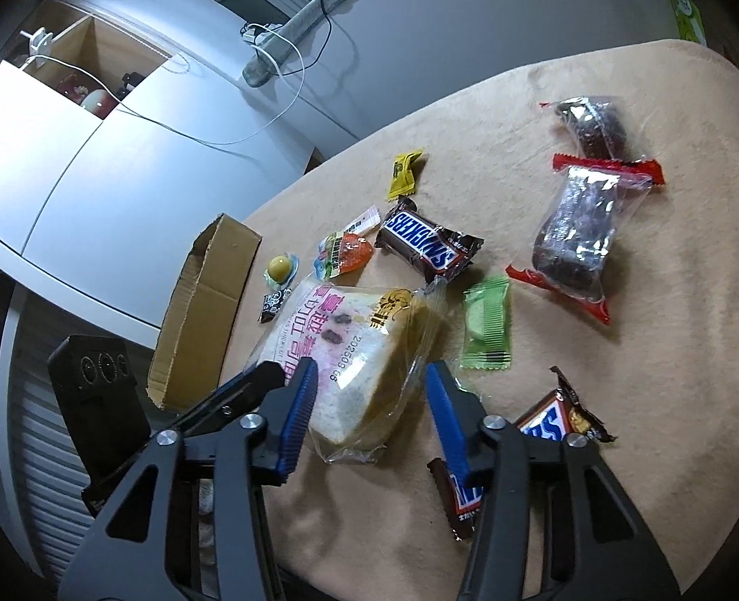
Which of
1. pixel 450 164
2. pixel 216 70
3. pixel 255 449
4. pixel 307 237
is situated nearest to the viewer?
pixel 255 449

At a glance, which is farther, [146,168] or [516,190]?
[146,168]

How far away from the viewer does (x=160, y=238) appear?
0.426m

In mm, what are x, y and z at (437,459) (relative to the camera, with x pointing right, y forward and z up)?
(30, 114, -71)

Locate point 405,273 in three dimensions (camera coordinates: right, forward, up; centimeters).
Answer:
(2.2, 17.9, 1.6)

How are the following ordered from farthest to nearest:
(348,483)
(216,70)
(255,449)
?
(216,70)
(348,483)
(255,449)

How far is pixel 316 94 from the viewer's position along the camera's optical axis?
585 mm

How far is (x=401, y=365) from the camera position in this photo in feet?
0.410

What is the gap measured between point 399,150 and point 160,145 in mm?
518

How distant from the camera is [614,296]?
9.2 cm

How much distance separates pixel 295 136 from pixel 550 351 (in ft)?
2.683

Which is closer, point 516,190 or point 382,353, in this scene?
point 382,353

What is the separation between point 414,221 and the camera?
164mm

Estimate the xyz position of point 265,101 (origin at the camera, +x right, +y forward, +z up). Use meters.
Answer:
(-0.277, 0.604, 0.527)

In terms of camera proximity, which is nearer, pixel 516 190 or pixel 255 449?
pixel 255 449

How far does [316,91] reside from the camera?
57.7cm

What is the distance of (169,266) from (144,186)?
0.551 feet

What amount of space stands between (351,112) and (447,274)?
680 mm

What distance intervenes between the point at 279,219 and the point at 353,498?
0.319 meters

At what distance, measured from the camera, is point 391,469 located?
0.131 m

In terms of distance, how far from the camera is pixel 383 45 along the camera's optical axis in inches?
17.32

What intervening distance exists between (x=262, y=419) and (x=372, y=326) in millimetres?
69

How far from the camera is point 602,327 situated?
93 millimetres
